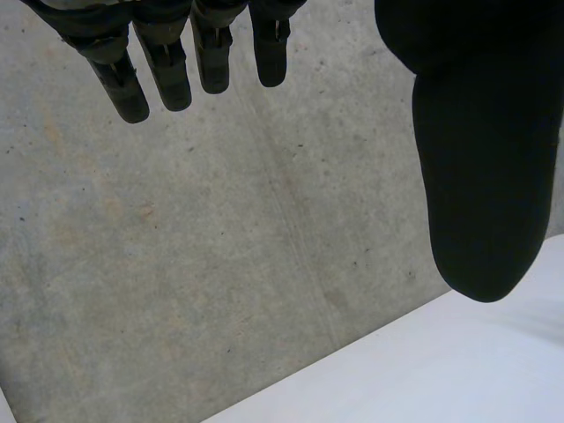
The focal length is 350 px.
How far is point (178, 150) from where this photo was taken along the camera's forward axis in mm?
653

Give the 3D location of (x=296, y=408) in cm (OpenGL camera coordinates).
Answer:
(2.3, -33.1, -58.7)

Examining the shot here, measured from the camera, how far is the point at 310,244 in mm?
714

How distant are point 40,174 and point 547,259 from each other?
1.03 metres

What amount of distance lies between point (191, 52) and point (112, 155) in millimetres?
247

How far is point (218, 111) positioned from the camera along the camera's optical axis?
2.206ft

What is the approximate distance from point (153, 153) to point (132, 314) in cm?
29.7

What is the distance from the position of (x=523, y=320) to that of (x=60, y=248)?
2.629 feet

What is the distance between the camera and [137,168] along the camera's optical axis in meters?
0.64

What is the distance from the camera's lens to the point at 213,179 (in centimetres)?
66.8

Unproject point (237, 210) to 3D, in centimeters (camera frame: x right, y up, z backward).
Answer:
(-8.9, 0.8, -67.8)

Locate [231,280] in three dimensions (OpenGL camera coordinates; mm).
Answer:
(-100, -129, -673)

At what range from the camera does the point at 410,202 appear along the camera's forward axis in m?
0.77

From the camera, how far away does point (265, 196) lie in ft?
2.27

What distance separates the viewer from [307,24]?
2.363ft

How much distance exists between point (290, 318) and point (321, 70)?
1.699 feet

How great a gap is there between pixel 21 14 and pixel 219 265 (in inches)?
21.91

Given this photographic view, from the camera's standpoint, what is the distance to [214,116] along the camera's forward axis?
670mm

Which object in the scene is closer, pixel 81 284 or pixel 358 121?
pixel 81 284

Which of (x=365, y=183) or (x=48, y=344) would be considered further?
(x=365, y=183)

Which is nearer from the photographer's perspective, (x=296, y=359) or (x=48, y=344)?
(x=48, y=344)
